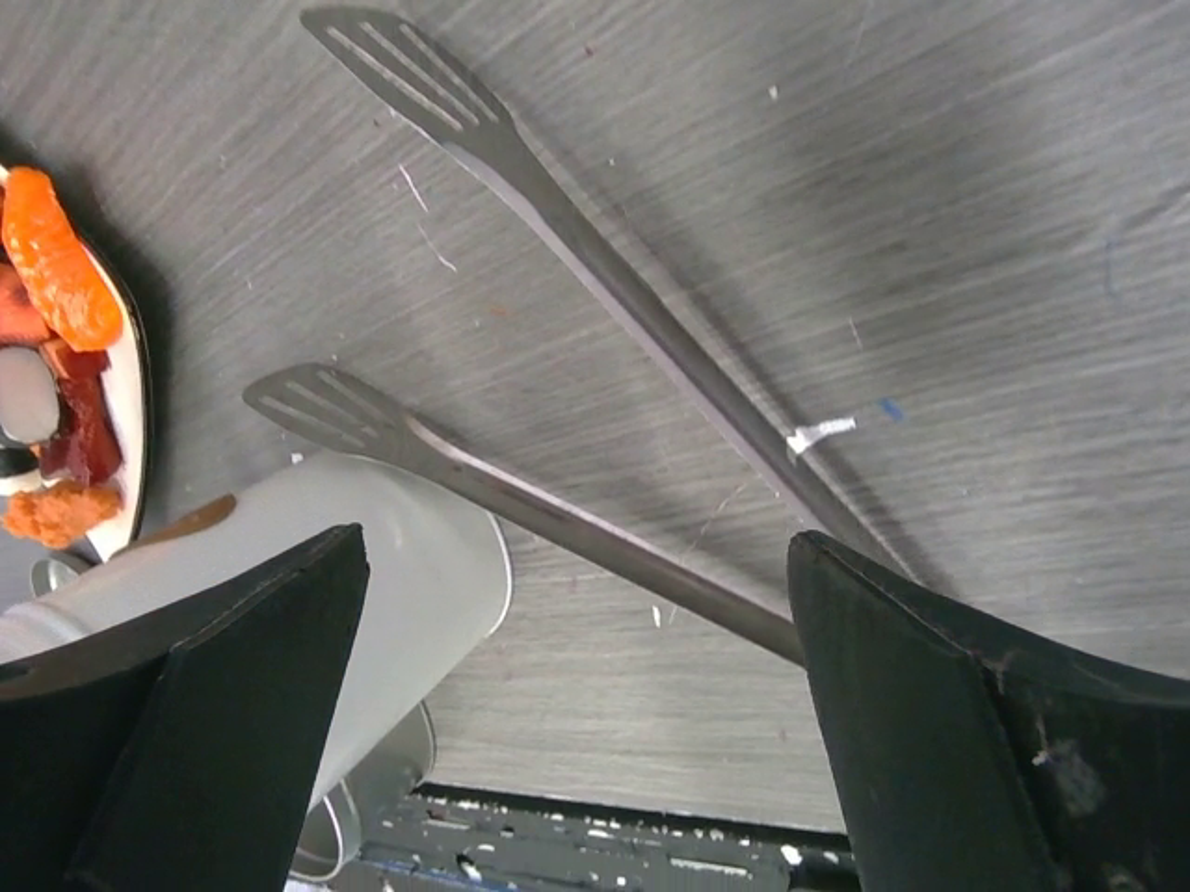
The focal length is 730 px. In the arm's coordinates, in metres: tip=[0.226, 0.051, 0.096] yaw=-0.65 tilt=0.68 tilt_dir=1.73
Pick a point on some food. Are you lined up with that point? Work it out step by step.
Food: pixel (47, 242)
Where the gripper would land, going straight down: (724, 410)
Offset right in the picture: about -0.300 m
Offset up in the picture: about 0.032 m
Picture right, in the arm's axes = (cos(yaw), sin(yaw)) = (cos(-0.65), sin(-0.65)) = (0.796, -0.605)
Picture up, in the arm's axes = (-sin(yaw), cos(yaw)) = (0.605, 0.796)
Move = offset right * picture right + offset up * picture up = -0.300 * (0.796, -0.605) + 0.032 * (0.605, 0.796) = (-0.219, 0.207) m
Target = tip + move = (0.226, 0.051) + (-0.219, 0.207) = (0.007, 0.258) m
Distance to move = sqrt((-0.219)^2 + 0.207^2) = 0.301 m
Lined up (within 0.02 m)? 0.301 >= 0.02, so no
